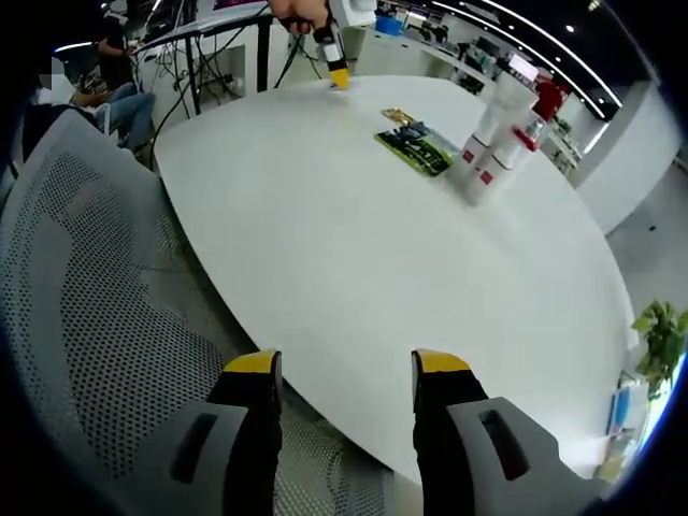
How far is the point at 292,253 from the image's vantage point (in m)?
0.200

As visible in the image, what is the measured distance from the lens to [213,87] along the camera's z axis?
5.087ft

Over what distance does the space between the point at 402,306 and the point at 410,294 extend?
0.62 inches

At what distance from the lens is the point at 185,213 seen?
19.4 cm

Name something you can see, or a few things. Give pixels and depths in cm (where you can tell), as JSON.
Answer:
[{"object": "green sachet", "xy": [413, 145], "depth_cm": 32.5}, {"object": "grey mesh chair", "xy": [75, 301]}, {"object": "red-labelled white bottles", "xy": [498, 161], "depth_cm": 22.1}]

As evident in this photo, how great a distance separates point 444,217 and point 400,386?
0.202 metres

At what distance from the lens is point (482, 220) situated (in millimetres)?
282

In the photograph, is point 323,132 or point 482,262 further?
point 323,132

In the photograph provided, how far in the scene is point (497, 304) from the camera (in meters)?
0.221

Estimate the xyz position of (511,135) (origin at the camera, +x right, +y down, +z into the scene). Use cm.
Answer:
(20.9, -15.0, 20.3)

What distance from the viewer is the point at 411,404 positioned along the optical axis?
0.512ft

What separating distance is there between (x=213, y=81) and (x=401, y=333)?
265.9 centimetres

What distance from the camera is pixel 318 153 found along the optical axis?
10.73 inches

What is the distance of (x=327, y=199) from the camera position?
0.238 m

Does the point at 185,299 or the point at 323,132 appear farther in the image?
the point at 323,132

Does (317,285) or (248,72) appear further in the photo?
(248,72)

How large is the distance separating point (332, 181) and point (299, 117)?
6.14 inches

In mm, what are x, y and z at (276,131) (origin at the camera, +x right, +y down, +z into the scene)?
(-99, -175, 281)
